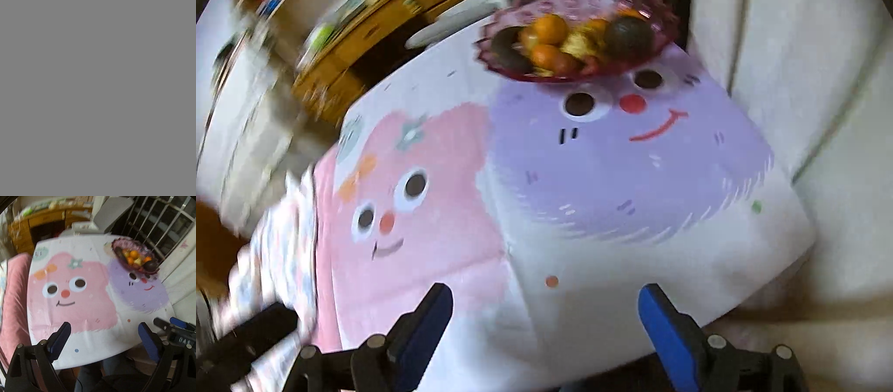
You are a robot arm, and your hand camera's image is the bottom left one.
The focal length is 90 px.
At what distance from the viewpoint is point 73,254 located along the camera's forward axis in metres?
0.42

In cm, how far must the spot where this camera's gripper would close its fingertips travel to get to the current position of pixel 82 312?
19.3

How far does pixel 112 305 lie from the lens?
0.34 m

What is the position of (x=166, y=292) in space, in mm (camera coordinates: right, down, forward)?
(387, -15, 422)

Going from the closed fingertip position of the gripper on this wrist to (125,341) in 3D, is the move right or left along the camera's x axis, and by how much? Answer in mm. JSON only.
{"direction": "right", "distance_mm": 86}

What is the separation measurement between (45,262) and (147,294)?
1.667ft

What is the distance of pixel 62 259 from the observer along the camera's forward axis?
39.9cm

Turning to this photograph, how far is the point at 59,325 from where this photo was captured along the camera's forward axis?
0.28 m

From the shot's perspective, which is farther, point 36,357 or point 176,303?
point 176,303

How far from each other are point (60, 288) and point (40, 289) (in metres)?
0.09

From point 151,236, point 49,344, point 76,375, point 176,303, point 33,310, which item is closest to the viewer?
point 49,344

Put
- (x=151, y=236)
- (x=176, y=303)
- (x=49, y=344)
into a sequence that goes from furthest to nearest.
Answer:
(x=151, y=236)
(x=176, y=303)
(x=49, y=344)

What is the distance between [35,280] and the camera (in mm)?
331

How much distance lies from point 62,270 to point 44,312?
187 millimetres

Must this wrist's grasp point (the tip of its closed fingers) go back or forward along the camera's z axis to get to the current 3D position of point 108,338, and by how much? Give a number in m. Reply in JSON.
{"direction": "forward", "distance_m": 0.156}

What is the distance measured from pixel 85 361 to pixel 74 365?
42 mm

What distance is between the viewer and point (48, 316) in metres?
0.28

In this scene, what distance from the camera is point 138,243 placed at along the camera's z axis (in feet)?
1.54

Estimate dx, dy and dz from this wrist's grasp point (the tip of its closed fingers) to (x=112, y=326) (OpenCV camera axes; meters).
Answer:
(0.042, 0.070, 0.177)

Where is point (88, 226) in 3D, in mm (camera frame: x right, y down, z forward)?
(-118, -774, 854)

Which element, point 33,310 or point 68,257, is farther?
point 68,257

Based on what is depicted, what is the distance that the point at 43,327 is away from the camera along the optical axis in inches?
10.40

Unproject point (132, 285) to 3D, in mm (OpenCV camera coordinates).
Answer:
(154, -39, 396)

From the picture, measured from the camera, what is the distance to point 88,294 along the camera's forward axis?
13.50 inches

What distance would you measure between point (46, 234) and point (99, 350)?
1.72 m

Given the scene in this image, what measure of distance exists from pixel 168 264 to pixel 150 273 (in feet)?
0.50

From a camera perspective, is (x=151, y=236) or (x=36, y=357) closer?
(x=36, y=357)
